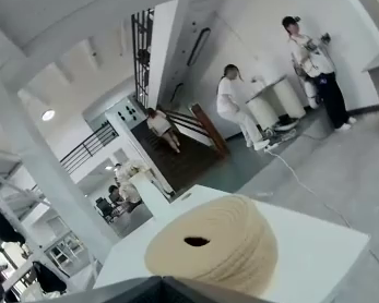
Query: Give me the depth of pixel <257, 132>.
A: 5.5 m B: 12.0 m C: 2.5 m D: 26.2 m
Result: C
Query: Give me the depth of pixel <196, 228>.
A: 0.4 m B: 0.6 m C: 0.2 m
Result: C
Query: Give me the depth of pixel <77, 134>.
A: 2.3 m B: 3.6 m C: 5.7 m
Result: C
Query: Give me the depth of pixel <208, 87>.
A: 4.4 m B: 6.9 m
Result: A
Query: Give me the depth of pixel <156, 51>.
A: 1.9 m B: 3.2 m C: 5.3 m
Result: B
